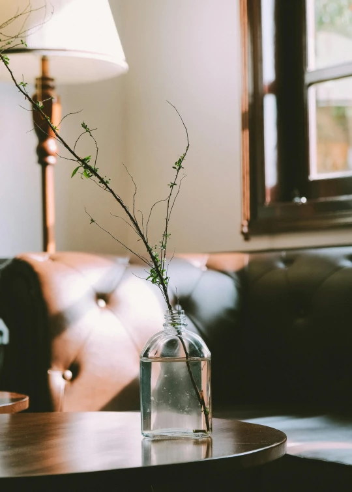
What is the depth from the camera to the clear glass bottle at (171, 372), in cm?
126.2
